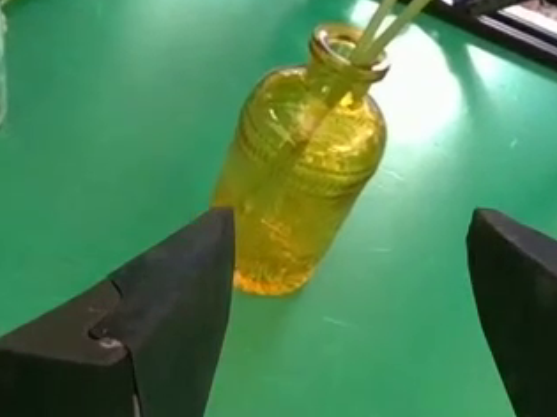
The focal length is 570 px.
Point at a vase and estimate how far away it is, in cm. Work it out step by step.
Location: (308, 142)
Opposite edges: (238, 124), (357, 194)
Size in the image = sqrt((357 - 238)^2 + (194 - 124)^2) = 138 px
Physical size ≈ 5.7 cm
Depth = focal length * physical size / size in the image = 570 * 5.7 / 138 = 23.5 cm
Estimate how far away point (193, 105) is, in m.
0.374
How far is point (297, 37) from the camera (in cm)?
49.2
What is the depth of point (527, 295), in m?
0.081
